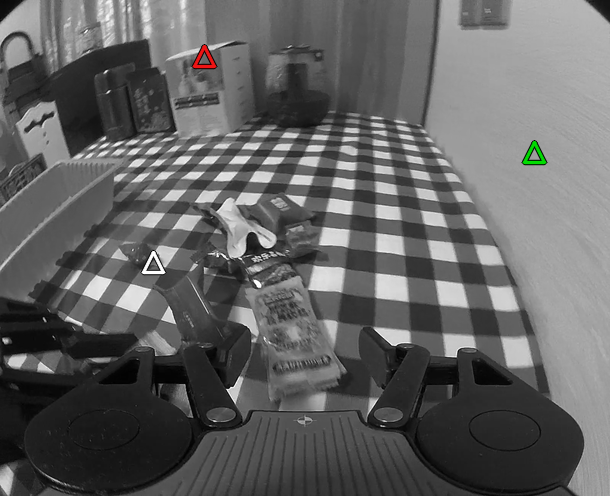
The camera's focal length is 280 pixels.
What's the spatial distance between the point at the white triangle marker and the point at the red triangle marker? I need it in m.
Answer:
0.403
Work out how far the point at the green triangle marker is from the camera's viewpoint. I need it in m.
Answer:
0.196
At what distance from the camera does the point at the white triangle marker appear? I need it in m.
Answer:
0.257
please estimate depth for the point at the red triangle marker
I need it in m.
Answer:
0.396
